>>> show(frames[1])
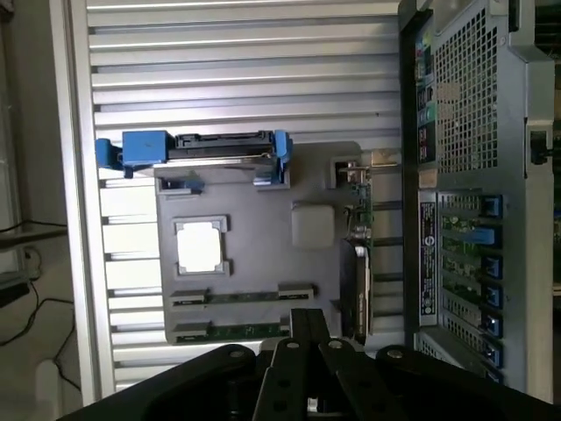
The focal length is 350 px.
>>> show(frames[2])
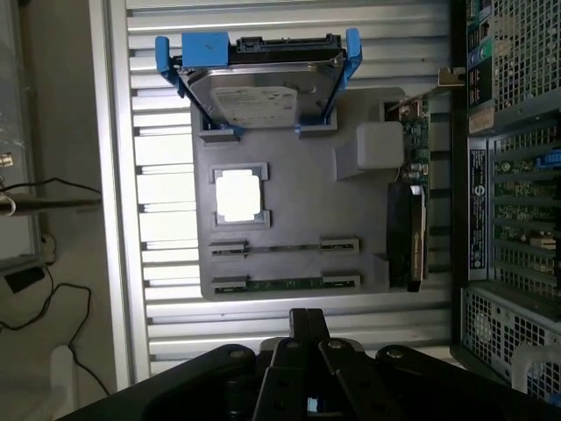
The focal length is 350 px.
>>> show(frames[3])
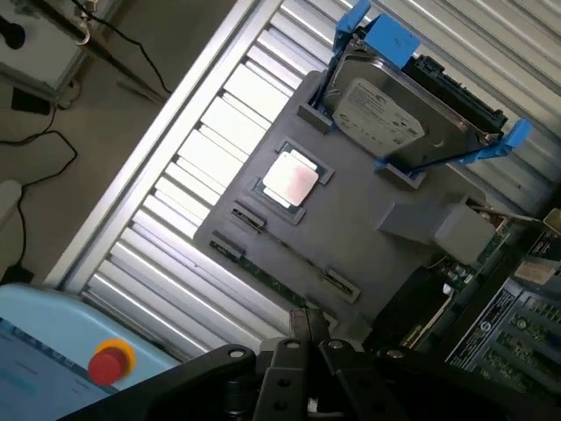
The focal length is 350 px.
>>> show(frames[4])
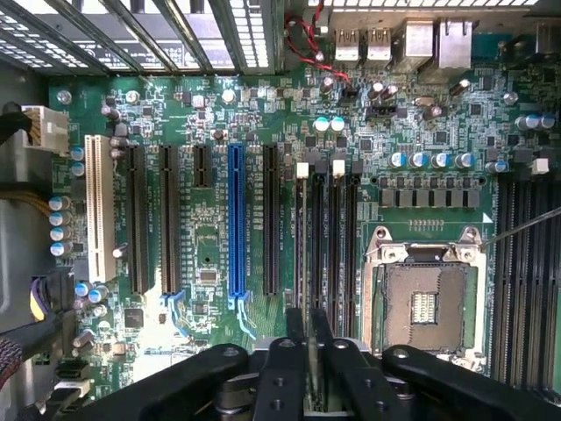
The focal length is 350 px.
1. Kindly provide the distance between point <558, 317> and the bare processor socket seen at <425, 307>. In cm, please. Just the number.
8.4
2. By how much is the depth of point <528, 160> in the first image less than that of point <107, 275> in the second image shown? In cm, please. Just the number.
101.7
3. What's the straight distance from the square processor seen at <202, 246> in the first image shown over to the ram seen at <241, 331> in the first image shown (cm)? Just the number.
9.9
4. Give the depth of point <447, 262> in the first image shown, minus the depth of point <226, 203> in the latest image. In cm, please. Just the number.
12.6
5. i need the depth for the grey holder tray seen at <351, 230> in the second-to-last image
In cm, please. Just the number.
33.8
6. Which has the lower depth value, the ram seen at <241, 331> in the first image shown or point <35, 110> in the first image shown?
ram seen at <241, 331> in the first image shown
